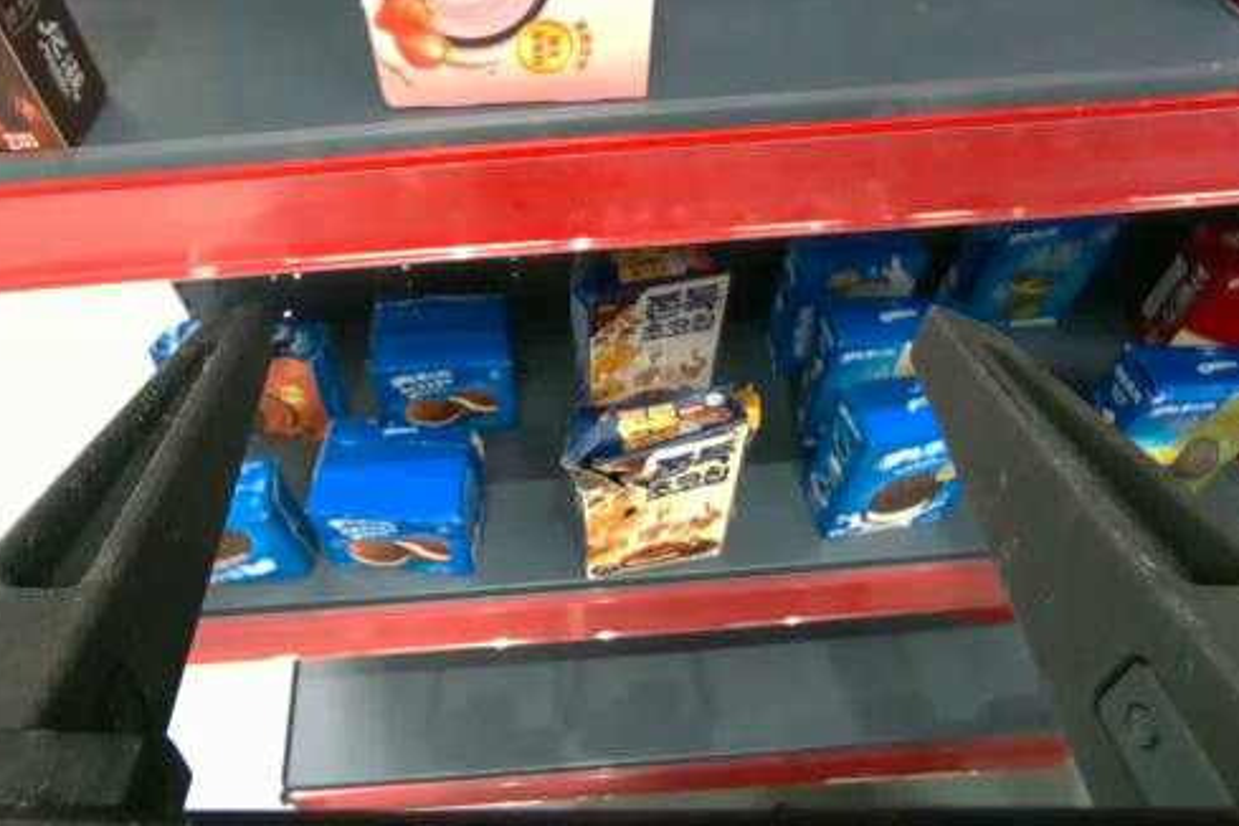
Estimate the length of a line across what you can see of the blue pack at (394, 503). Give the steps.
Real span ≈ 10.2 cm
Edges: (390, 566), (401, 427)
Span in the image = √((401 − 390)² + (566 − 427)²) = 139 px
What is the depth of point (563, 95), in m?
0.29
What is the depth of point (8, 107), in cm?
27.0
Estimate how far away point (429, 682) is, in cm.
96.7
